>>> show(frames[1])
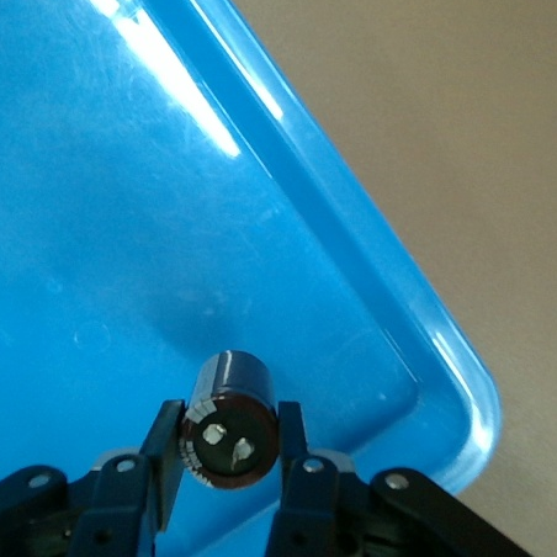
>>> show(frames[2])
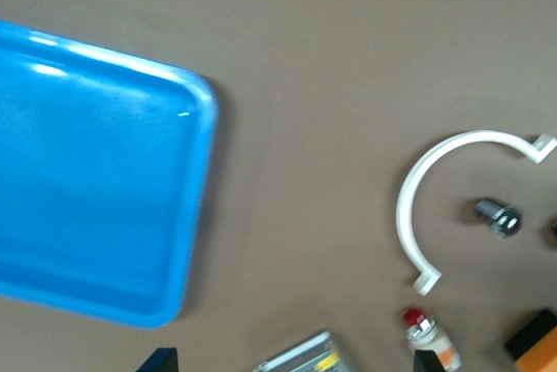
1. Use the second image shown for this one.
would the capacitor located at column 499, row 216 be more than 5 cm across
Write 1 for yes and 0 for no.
0
